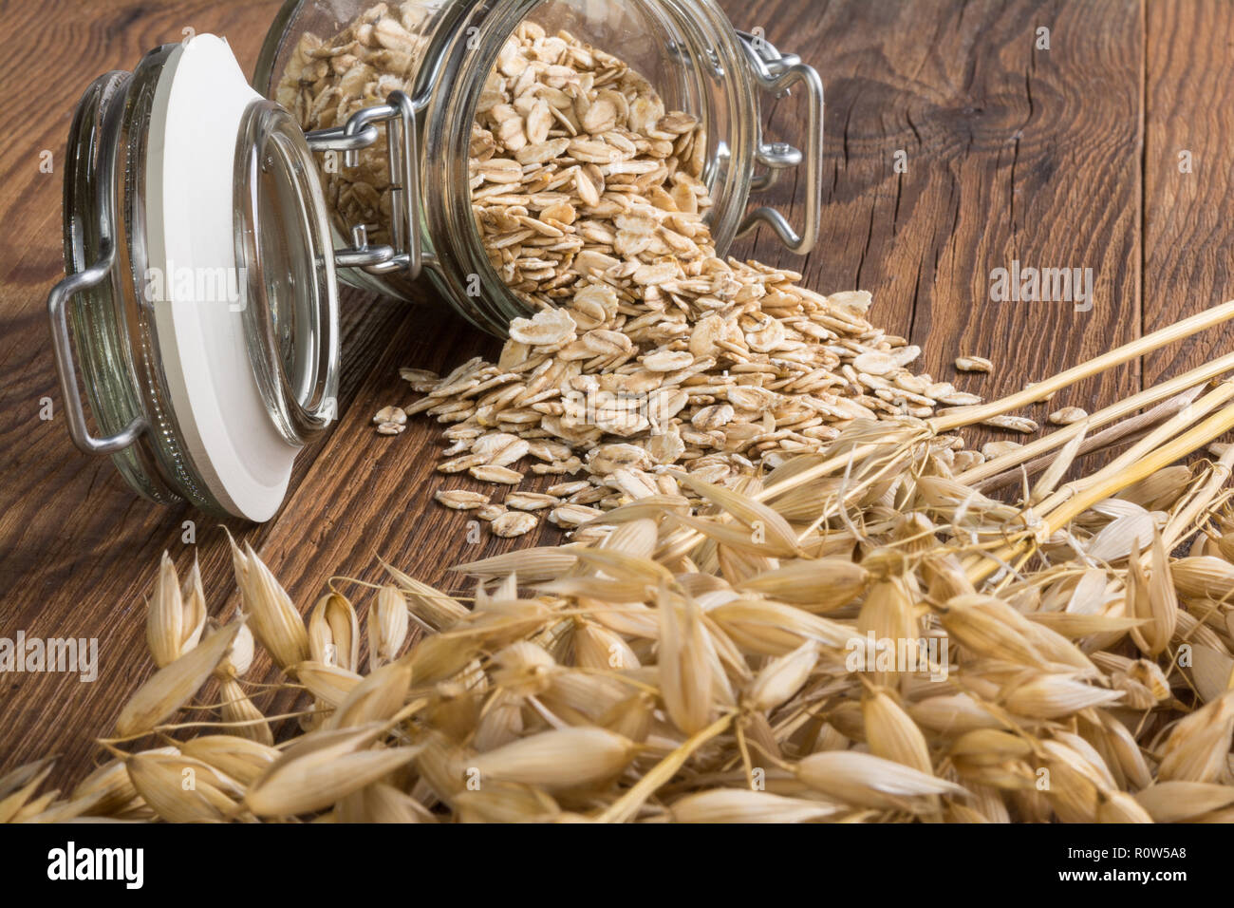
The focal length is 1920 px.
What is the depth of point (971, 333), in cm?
45.4
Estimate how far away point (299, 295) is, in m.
0.41
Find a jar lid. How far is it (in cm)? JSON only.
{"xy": [196, 283], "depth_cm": 36.2}
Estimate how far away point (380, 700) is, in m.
0.28
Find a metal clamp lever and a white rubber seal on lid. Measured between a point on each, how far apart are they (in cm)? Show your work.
Metal clamp lever: pixel (91, 277), depth ≈ 35.0 cm
White rubber seal on lid: pixel (206, 279), depth ≈ 36.5 cm
Offset in the image plane ≈ 1.8 cm
Depth offset = 36.5 - 35.0 = 1.5 cm
Straight-line distance = sqrt(offset in the image plane^2 + depth offset^2) = sqrt(1.8^2 + 1.5^2) = 2.3 cm
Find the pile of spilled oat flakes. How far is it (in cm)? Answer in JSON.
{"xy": [613, 295], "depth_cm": 43.2}
